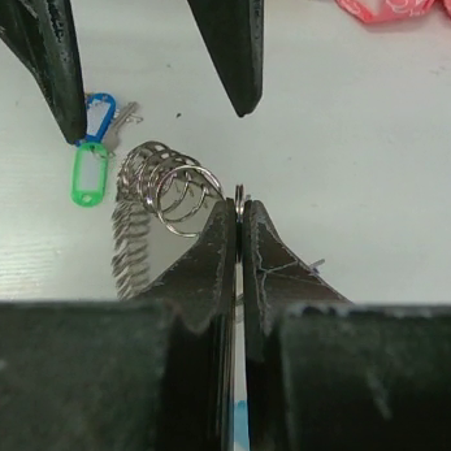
Question: How much left-right adjustment before the fingers are lined up with the glossy green plastic tag located at <90, 169>? Measure in inches. Roughly is fine.
Answer: left by 4 inches

Question: How far should I advance the hand so its fingertips are level with the glossy green plastic tag located at <90, 169>? Measure in inches. Roughly is fine.
Answer: around 5 inches

